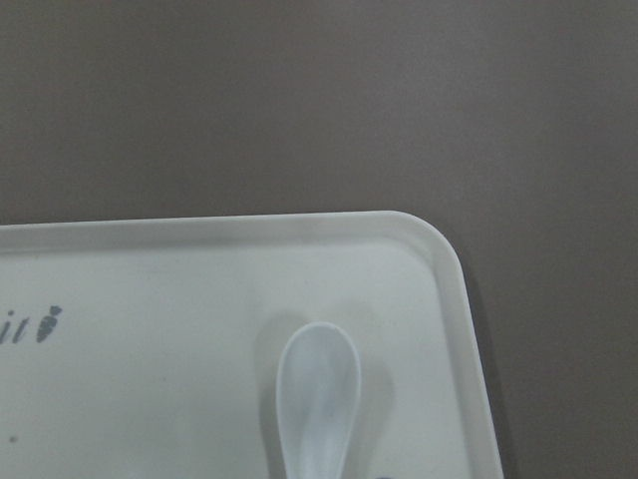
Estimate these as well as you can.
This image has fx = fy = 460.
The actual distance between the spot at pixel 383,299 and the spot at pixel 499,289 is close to 0.061 meters.
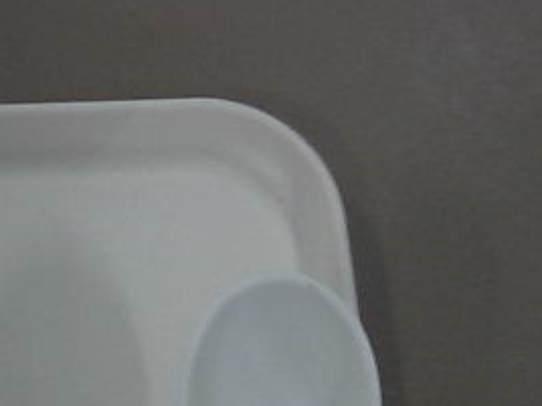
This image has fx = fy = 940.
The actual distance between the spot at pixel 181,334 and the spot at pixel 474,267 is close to 0.079 meters.
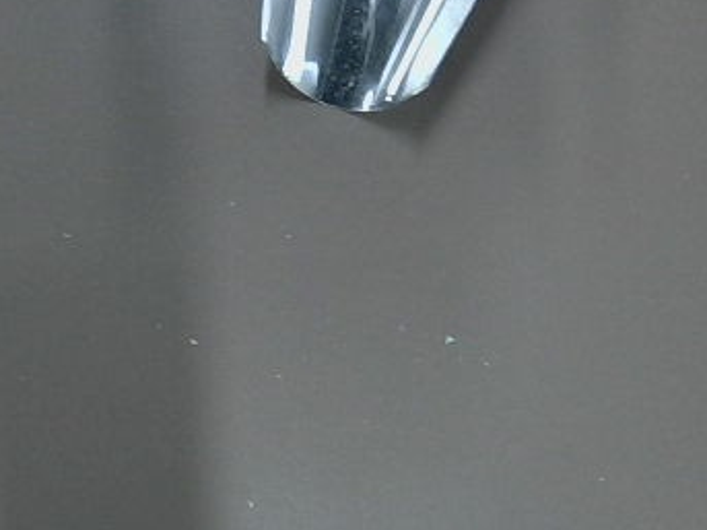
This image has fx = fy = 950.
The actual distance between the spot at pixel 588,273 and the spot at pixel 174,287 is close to 0.169 meters.
